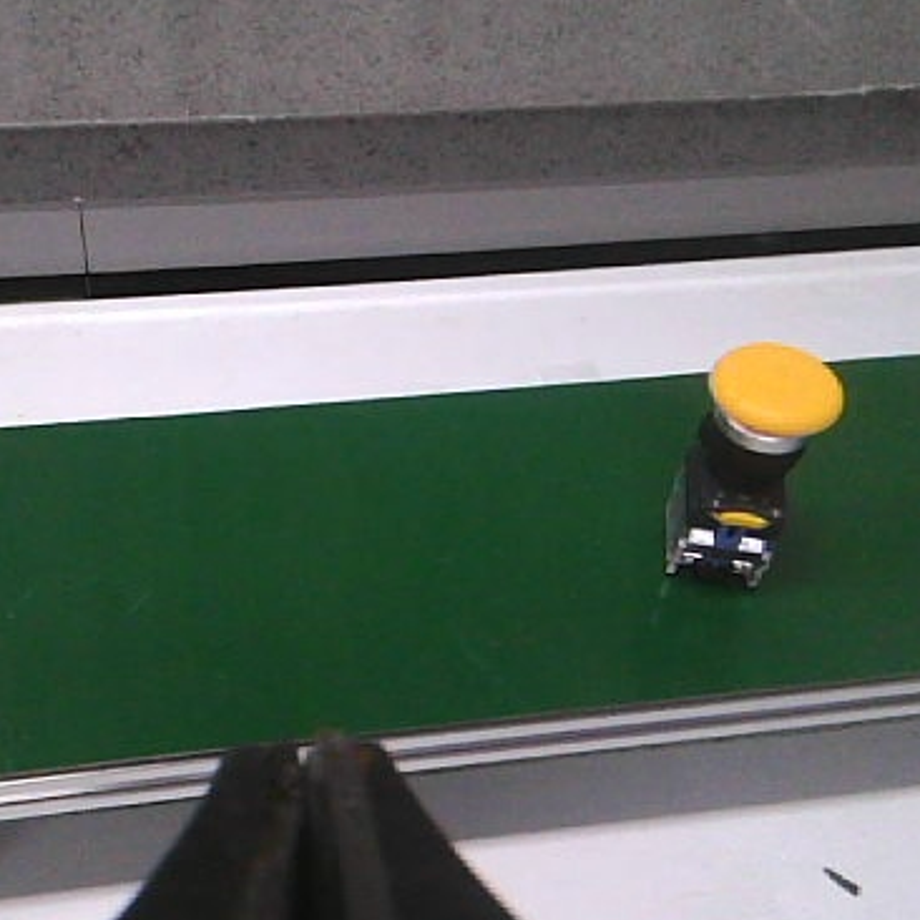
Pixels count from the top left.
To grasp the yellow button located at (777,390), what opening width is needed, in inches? approximately 1.4 in
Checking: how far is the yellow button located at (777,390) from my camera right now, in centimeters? approximately 36.7 cm
